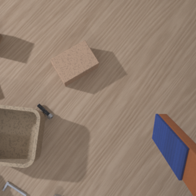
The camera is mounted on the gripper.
How far off is the point at [50, 25] from whoever took this picture?
A. 3.3 inches B. 5.5 inches C. 16.0 inches D. 9.4 inches
C. 16.0 inches
What's the camera depth reading for the bolt at [45, 112]?
A. 29.9 inches B. 14.7 inches
B. 14.7 inches
How far away from the viewer does the point at [8, 145] sit?
A. 6.5 inches B. 14.3 inches
B. 14.3 inches
Distance of the hex key at [14, 188] from camera < 6 inches?
A. No B. Yes
A. No
So how far is the hex key at [14, 188] from the bin at [10, 136]?
A. 5.9 inches B. 9.2 inches C. 14.4 inches D. 3.8 inches
D. 3.8 inches
Find the distance between the bin at [10, 136] and the camera.
A. 27.8 inches B. 14.4 inches
B. 14.4 inches
If you measured straight from the point at [8, 145] to the bolt at [45, 112] with a ruler, what would you get?
A. 3.7 inches B. 0.5 inches C. 0.9 inches D. 1.9 inches
A. 3.7 inches
